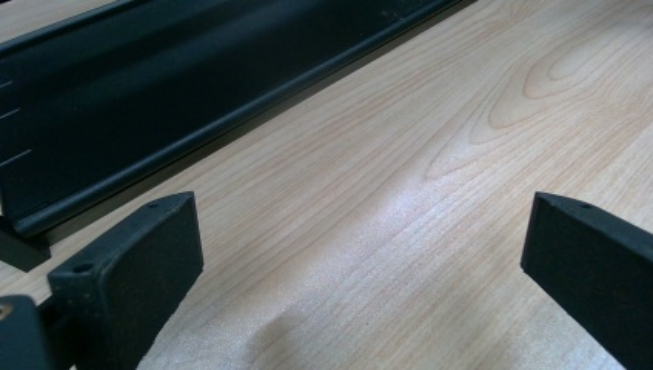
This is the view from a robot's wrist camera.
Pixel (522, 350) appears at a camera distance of 0.119 m.
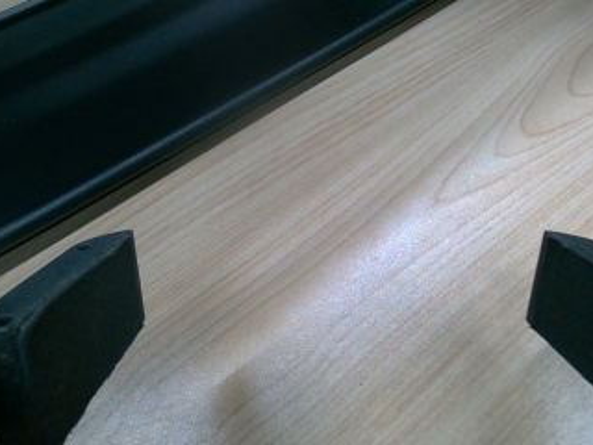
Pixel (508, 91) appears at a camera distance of 0.193 m.
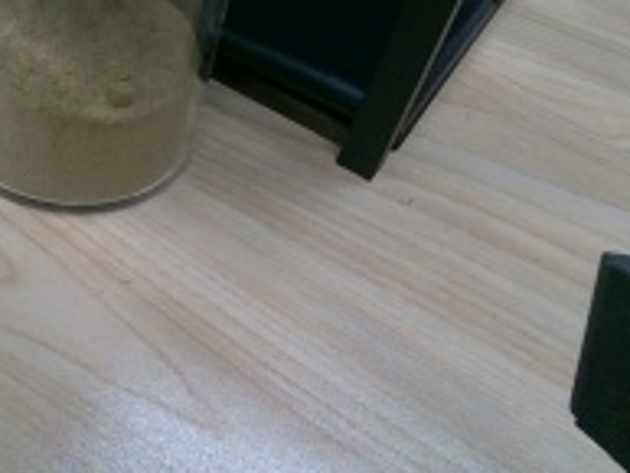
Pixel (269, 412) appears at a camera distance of 0.096 m.
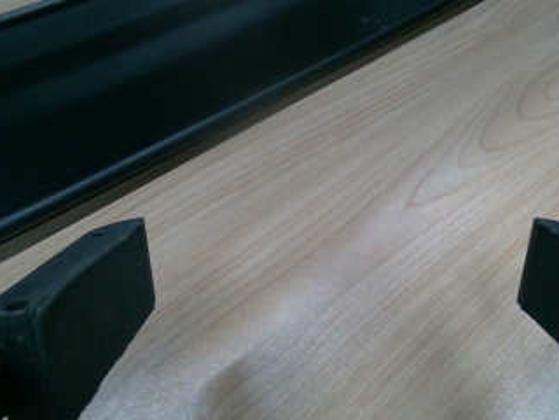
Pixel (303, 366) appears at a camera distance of 0.130 m.
